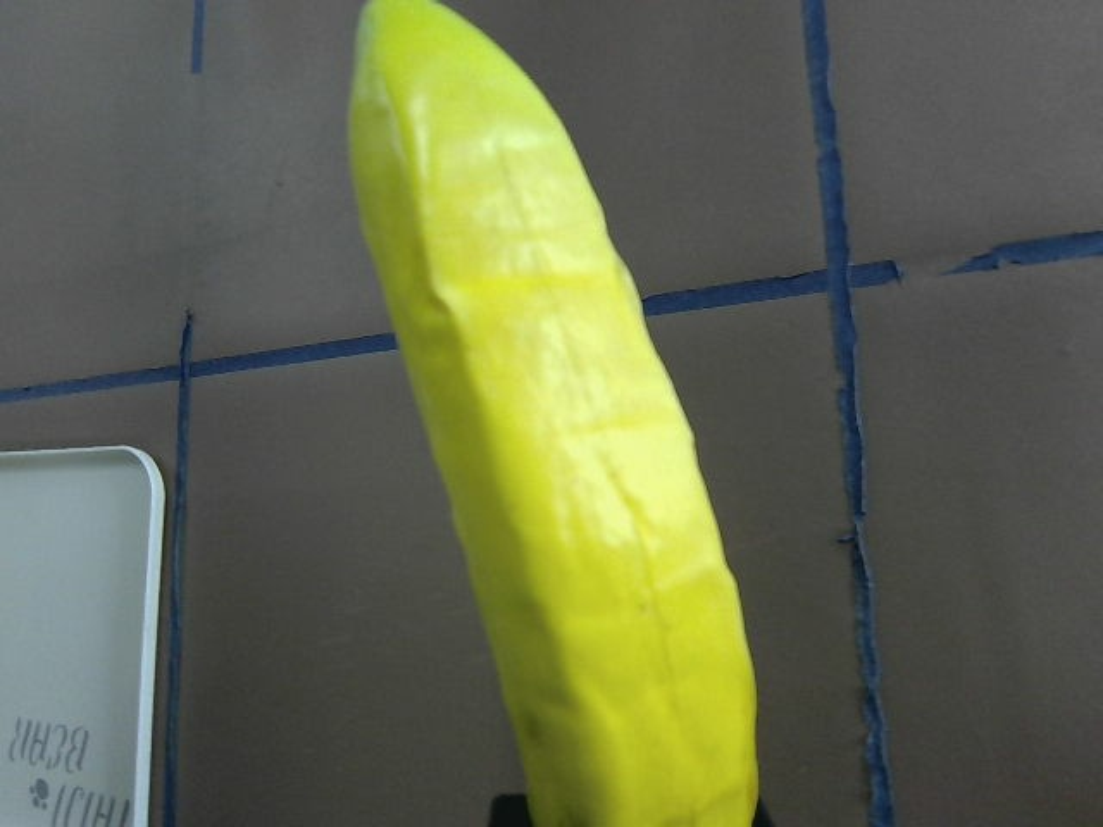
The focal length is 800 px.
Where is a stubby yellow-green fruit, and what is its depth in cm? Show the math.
Position in the image: (560, 438)
Edges: (432, 449), (669, 381)
Size in the image = sqrt((669 - 432)^2 + (449 - 381)^2) = 247 px
True size ≈ 3.9 cm
Depth = focal length * true size / size in the image = 800 * 3.9 / 247 = 12.6 cm
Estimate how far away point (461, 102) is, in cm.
12.5
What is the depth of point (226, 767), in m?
0.463
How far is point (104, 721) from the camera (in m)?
0.509
